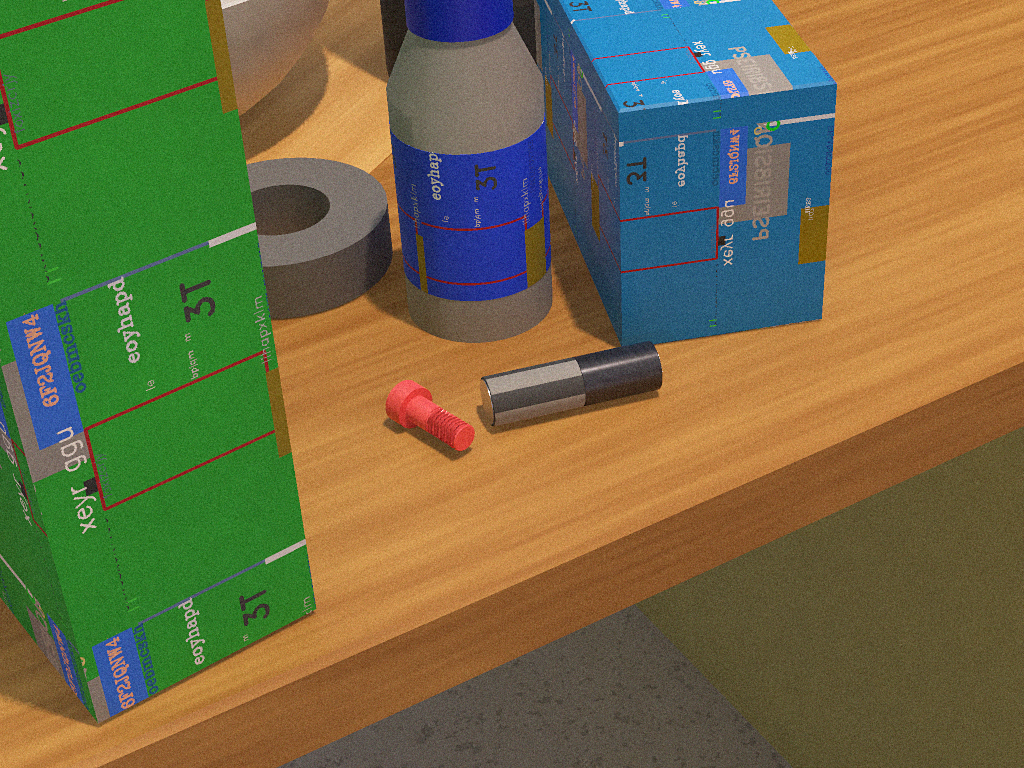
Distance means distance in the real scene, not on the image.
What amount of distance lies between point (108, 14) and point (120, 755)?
6.75 inches

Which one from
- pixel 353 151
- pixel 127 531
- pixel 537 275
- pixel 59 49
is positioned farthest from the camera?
pixel 353 151

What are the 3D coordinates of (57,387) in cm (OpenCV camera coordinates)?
(-9.2, 0.1, 35.4)

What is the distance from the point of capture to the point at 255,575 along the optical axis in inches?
16.22

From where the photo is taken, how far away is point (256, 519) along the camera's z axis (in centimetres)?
40.4

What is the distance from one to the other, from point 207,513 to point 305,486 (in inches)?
3.11

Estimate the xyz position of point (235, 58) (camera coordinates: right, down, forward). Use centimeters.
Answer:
(-9.2, -10.9, 58.3)

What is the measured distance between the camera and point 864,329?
51.9 centimetres

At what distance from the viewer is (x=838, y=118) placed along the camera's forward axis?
0.628m

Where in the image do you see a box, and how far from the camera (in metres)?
(689, 160), 0.483 metres

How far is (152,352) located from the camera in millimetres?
364

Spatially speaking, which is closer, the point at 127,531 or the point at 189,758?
the point at 127,531

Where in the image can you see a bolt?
(427,415)

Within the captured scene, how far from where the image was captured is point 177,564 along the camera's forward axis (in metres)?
0.395

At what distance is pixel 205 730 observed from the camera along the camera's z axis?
1.339 ft

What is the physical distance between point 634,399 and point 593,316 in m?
0.045

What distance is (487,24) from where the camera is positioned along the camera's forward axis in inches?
18.65

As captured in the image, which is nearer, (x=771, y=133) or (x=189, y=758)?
(x=189, y=758)

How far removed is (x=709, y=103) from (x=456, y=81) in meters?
0.069
